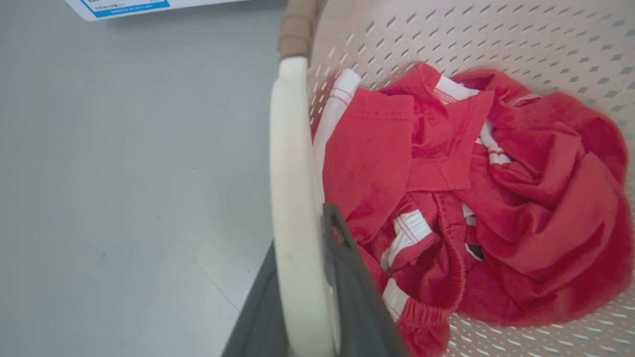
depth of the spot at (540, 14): 15.0 cm
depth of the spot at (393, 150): 17.5 cm
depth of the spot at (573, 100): 17.8 cm
